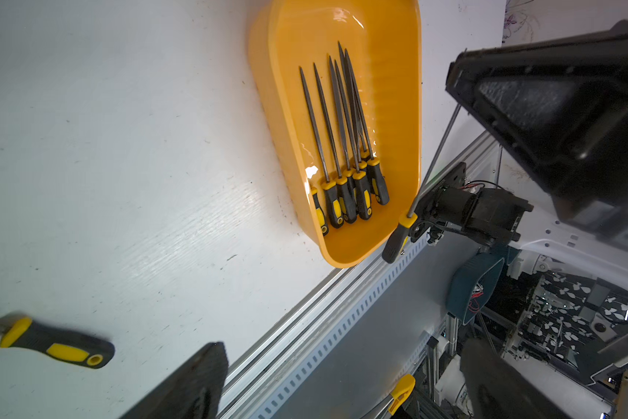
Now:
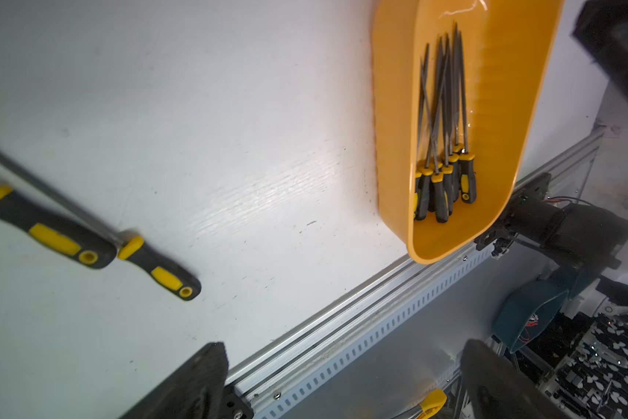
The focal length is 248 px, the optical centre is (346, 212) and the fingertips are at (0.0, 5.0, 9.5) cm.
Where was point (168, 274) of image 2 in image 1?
[68, 348]
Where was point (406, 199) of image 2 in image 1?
[311, 216]
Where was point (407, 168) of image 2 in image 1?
[304, 190]
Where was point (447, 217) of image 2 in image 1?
[366, 220]
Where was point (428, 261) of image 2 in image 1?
[350, 264]
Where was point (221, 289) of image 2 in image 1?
[141, 345]
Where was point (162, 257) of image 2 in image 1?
[58, 331]
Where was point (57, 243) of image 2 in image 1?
out of view
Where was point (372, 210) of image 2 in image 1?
[296, 231]
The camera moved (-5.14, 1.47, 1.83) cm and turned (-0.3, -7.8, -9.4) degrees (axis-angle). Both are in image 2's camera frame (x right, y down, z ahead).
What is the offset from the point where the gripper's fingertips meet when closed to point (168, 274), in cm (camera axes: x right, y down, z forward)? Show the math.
In image 1: (68, 348)
Lens distortion: small
Corrected for the turn = (68, 348) rotated by (0.3, 7.8, 9.4) degrees = (120, 290)
Parallax in x = 120 - 168 = -48 px
Pixels from centre = 120 - 346 = -226 px
Depth = (focal length * move right - pixels from centre * move ahead) / parallax = (248 * (-5.14) - (-226) * 1.83) / (-48) = (-1274.72 - (-413.58)) / (-48) = -861.14 / (-48) = 17.9 cm
Right of the camera ~ -12.9 cm
Down from the camera ~ 4.2 cm
From the fingertips = (right, down, depth) - fingertips = (-12.9, 4.2, 17.9) - (0.0, 5.0, 9.5) = (-12.9, -0.8, 8.4) cm
If I closed now, would that point be between the fingertips? no
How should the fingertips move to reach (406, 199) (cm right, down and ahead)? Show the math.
In image 1: (311, 216)
Lens distortion: small
Corrected for the turn = (311, 216) rotated by (0.3, 7.8, 9.4) degrees = (345, 212)
Parallax in x = 345 - 406 = -61 px
Pixels from centre = 345 - 346 = -1 px
Depth = (focal length * move right - pixels from centre * move ahead) / parallax = (248 * (-5.14) - (-1) * 1.83) / (-61) = (-1274.72 - (-1.83)) / (-61) = -1272.89 / (-61) = 20.9 cm
Right of the camera = (x - centre x) * depth / focal length = (406 - 346) * 20.9 / 248 = 5.1 cm
Down from the camera = (y - centre y) * depth / focal length = (199 - 212) * 20.9 / 248 = -1.1 cm
From the fingertips = (right, down, depth) - fingertips = (5.1, -1.1, 20.9) - (0.0, 5.0, 9.5) = (5.1, -6.1, 11.4) cm
If I closed now, would that point be between the fingertips? no
